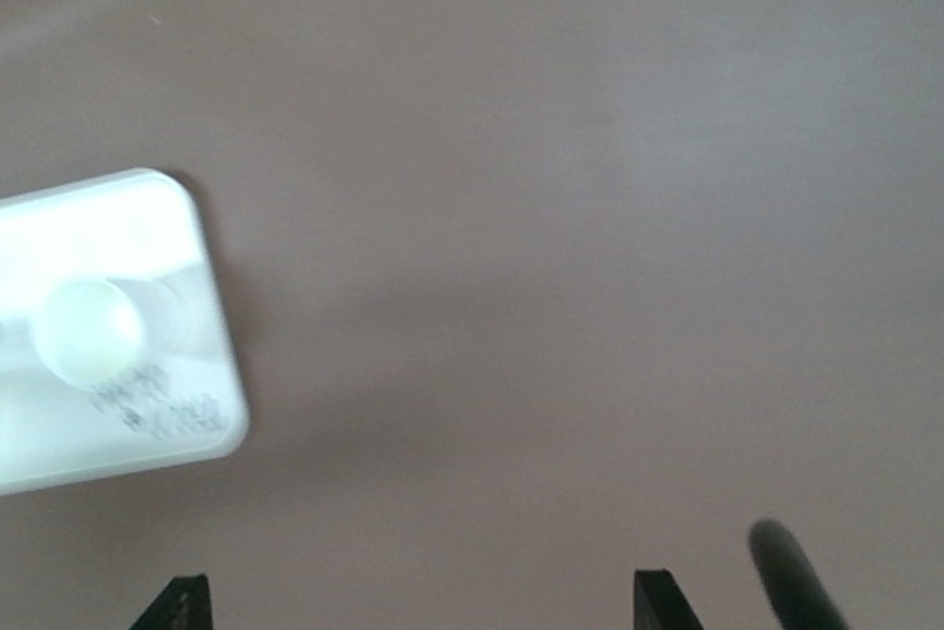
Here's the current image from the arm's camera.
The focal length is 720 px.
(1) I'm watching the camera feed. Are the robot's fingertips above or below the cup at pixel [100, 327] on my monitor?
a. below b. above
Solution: a
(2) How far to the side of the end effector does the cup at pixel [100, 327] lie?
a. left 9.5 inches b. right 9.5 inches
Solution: a
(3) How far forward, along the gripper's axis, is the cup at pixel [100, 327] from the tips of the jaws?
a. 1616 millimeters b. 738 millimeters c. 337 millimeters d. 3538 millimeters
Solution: c
